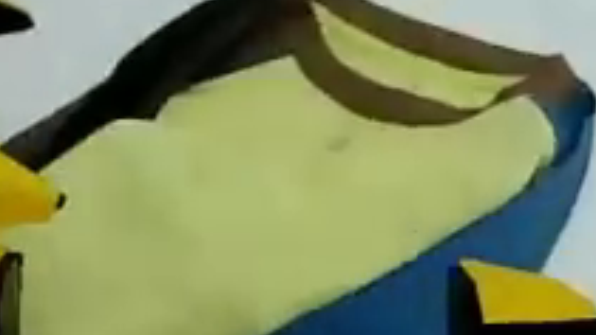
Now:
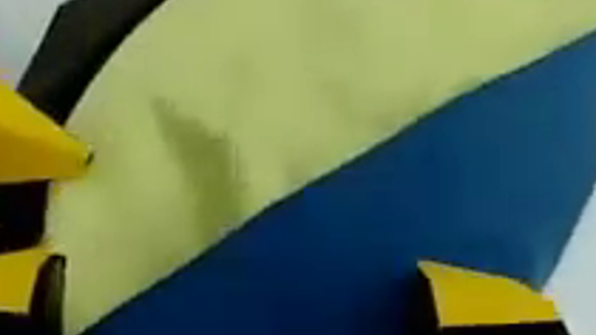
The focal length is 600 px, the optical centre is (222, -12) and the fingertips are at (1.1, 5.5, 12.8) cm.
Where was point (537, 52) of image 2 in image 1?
[436, 237]
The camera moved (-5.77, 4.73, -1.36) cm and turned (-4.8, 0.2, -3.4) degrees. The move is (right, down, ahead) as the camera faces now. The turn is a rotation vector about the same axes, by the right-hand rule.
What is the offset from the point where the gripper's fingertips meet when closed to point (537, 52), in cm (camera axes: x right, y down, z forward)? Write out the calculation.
Same point in image 1: (436, 237)
Lens distortion: too large to triangulate
Depth ≈ 18.3 cm
Right of the camera ≈ 10.7 cm
Down from the camera ≈ 2.2 cm
Offset = (right, down, depth) − fingertips = (10.7, 2.2, 18.3) − (1.1, 5.5, 12.8) = (9.6, -3.3, 5.5) cm
Between the fingers? no
